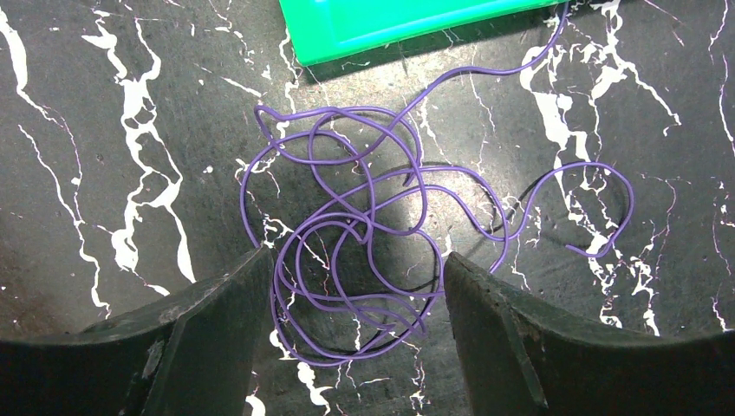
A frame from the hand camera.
### Sideways, where's the green plastic bin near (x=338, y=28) compared to the fingertips? [mm] Answer in JSON. Use signs: + is left.
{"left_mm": 6}

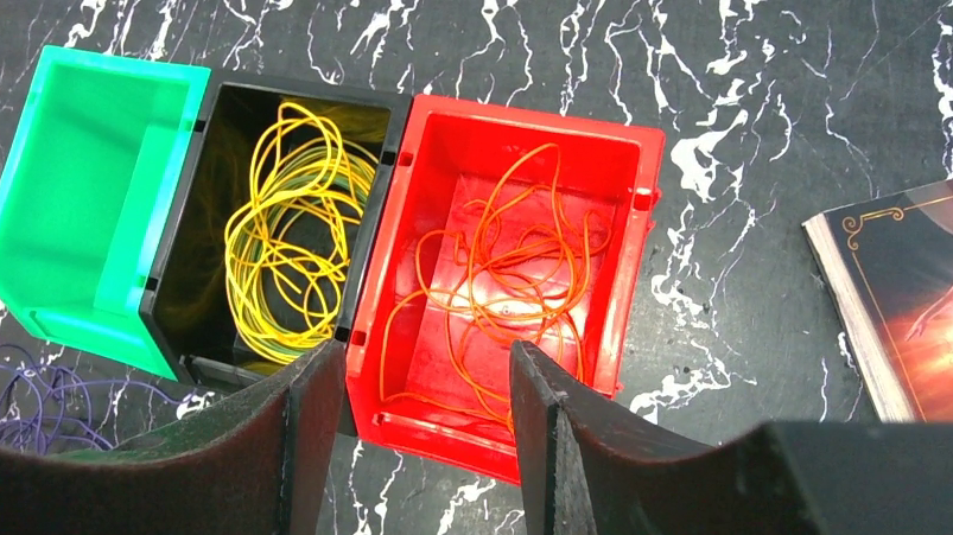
### Sideways, where's the green plastic bin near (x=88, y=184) compared to the fingertips? [mm] Answer in JSON. Positive means left.
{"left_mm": 234}

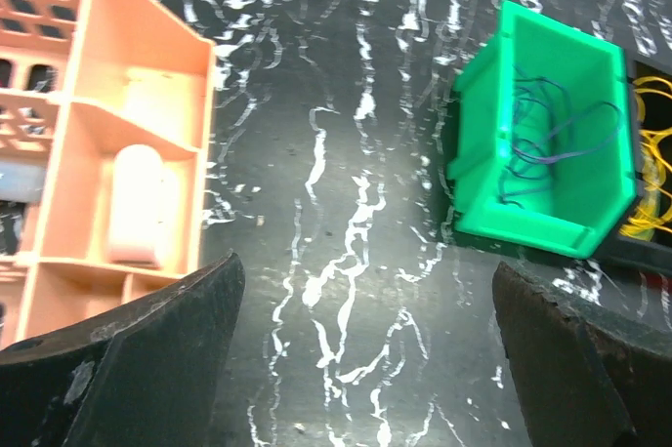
### Sideways, where's the green plastic bin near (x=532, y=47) compared to the fingertips? [mm] Answer in JSON. Use signs: + is left.
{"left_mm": -140}

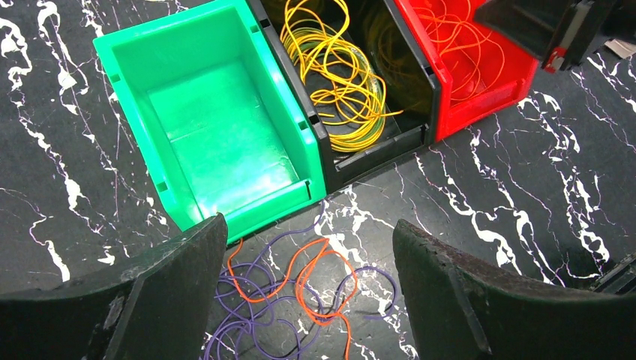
### Sideways, where's the green plastic bin near (x=228, y=145) compared to the fingertips? [mm] Answer in JSON. Count left as positive.
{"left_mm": 79}

